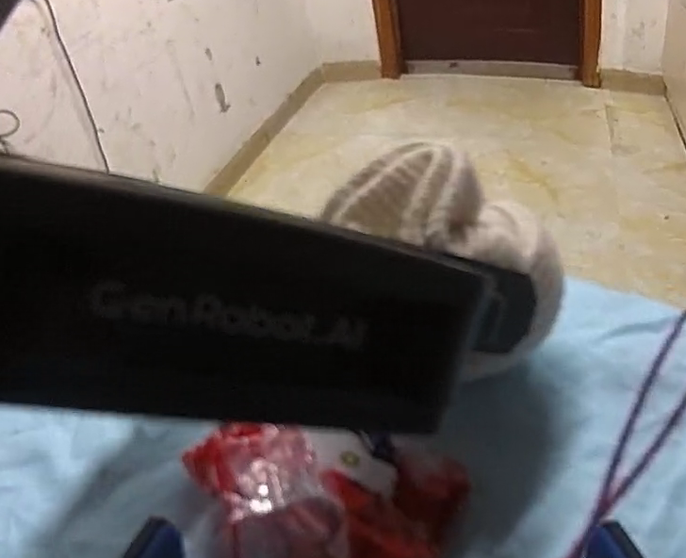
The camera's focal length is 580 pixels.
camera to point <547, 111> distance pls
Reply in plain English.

Measured from the camera, point <547, 111> is 2.0m away.

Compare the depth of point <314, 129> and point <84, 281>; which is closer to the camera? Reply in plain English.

Looking at point <314, 129> and point <84, 281>, the camera sits closer to point <84, 281>.

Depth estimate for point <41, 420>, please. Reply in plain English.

Along the camera's viewing axis, point <41, 420> is 0.2m out.

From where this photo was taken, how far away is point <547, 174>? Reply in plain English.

Point <547, 174> appears at a camera distance of 1.7m.

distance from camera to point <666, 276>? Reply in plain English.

Point <666, 276> appears at a camera distance of 1.3m.

